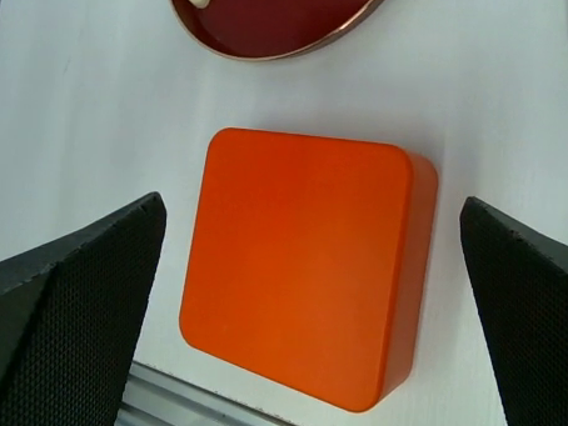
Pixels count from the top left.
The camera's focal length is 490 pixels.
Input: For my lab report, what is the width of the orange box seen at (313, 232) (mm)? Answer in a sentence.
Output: The true width of the orange box seen at (313, 232) is 187 mm.
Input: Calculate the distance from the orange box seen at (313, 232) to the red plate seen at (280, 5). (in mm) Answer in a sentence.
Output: The 3D distance between the orange box seen at (313, 232) and the red plate seen at (280, 5) comes to 236 mm.
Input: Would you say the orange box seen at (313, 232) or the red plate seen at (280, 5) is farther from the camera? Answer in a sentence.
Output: Of the two, the orange box seen at (313, 232) and the red plate seen at (280, 5), the farther is the red plate.
